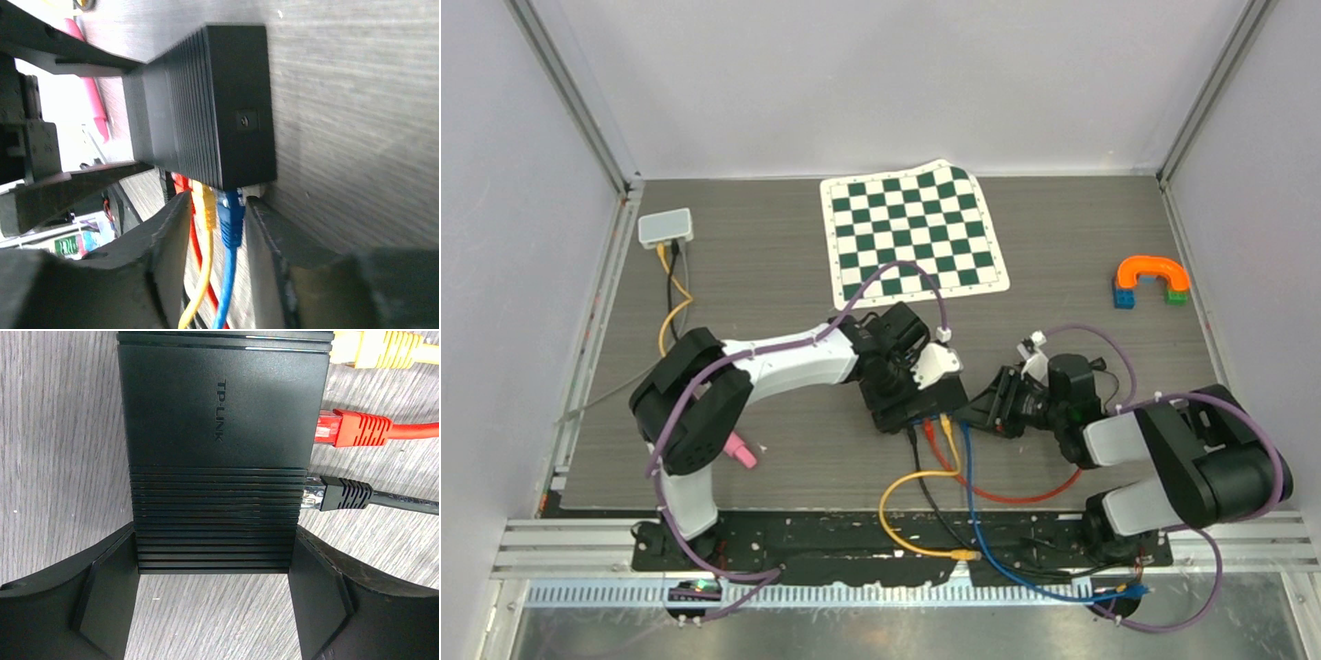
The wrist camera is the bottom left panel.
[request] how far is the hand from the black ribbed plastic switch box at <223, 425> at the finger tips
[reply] 62 mm
